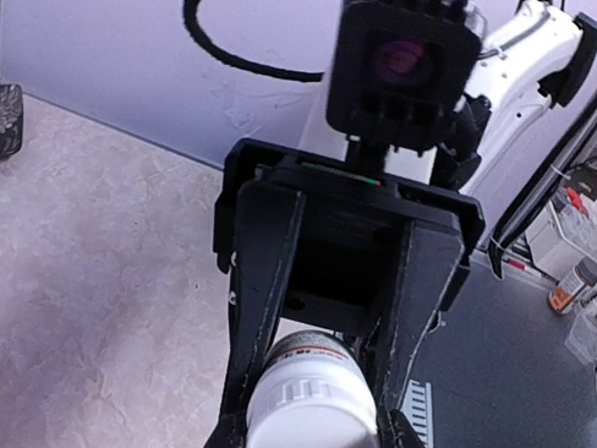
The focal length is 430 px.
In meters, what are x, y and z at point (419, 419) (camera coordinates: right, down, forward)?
(0.134, 0.219, 0.438)

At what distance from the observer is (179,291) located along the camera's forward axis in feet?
1.504

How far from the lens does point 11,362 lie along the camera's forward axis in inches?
12.69

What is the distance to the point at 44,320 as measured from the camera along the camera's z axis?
0.367 metres

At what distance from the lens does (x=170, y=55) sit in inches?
24.62

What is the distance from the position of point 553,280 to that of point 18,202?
92.1cm

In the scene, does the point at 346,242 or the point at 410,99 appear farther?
the point at 346,242

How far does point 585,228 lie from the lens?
711mm

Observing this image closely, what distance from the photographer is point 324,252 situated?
15.5 centimetres

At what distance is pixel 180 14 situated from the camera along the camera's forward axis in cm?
58.2

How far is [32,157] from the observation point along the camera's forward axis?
51.3 centimetres

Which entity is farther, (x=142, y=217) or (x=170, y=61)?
(x=170, y=61)

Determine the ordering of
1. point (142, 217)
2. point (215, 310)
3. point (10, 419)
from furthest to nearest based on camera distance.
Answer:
point (142, 217), point (215, 310), point (10, 419)

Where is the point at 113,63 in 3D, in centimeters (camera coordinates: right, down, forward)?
(-31.0, -26.7, 64.2)

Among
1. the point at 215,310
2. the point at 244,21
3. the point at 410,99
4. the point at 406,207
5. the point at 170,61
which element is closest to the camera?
the point at 410,99

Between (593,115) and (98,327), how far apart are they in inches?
28.65

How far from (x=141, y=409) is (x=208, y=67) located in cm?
49.8

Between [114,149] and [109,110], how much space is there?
159 millimetres

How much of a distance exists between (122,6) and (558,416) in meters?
0.902

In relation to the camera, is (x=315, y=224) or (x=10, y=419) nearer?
(x=315, y=224)

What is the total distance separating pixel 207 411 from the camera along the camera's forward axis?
1.215ft

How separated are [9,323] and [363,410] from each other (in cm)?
40.1

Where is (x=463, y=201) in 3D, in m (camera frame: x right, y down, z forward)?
(0.061, -0.008, 0.153)
